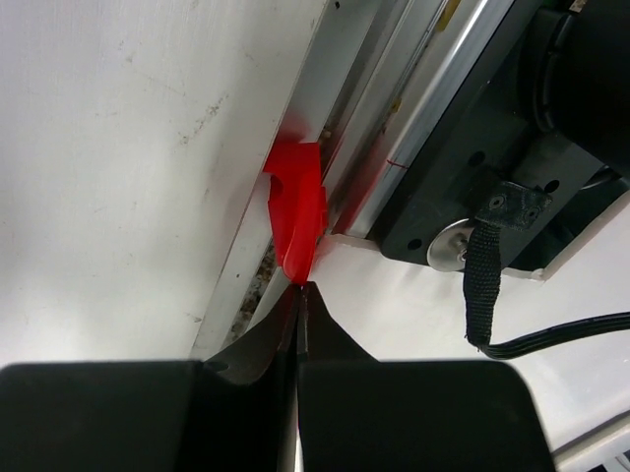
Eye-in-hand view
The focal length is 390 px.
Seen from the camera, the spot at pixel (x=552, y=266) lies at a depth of 20 cm.
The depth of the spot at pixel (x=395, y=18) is 12 cm.
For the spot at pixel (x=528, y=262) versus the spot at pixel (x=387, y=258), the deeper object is the spot at pixel (x=528, y=262).
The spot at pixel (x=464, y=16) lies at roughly 11 cm from the camera.
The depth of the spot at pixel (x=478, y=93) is 13 cm.
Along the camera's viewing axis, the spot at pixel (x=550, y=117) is 12 cm out.
